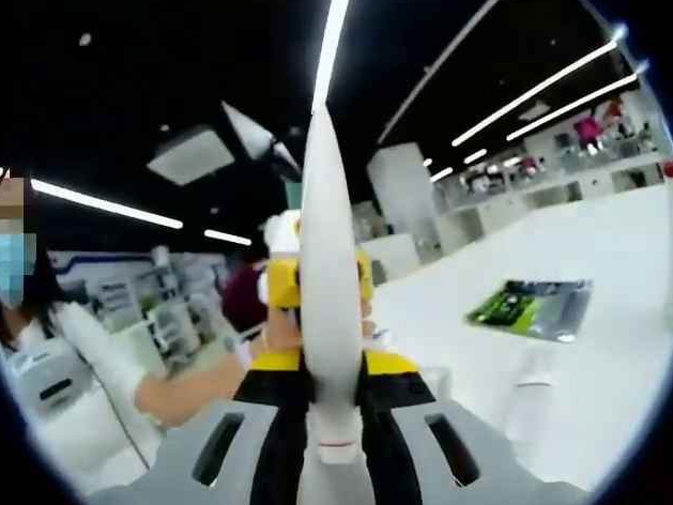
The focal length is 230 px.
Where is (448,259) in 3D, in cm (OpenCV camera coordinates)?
(32.1, 2.0, 59.5)

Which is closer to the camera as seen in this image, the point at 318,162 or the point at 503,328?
the point at 318,162

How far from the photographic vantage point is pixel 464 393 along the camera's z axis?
0.139m

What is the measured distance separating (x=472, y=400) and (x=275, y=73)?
2860 mm

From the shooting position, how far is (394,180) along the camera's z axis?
14.881 feet

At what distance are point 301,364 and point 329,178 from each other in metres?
0.078

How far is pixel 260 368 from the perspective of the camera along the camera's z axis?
0.273 ft

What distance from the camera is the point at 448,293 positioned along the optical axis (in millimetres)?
366

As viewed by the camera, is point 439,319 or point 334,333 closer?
point 334,333

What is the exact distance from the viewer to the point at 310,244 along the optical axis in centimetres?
8.2

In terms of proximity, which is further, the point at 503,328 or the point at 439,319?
the point at 439,319

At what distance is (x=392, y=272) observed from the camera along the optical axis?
2097mm

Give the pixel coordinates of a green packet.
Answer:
(532,306)

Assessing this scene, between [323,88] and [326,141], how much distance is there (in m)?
2.688

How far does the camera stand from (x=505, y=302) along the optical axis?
0.772ft

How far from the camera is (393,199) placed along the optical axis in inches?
178.14

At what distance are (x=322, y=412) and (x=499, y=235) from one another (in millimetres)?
748

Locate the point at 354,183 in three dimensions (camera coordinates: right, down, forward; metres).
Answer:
(0.451, -1.712, 5.449)
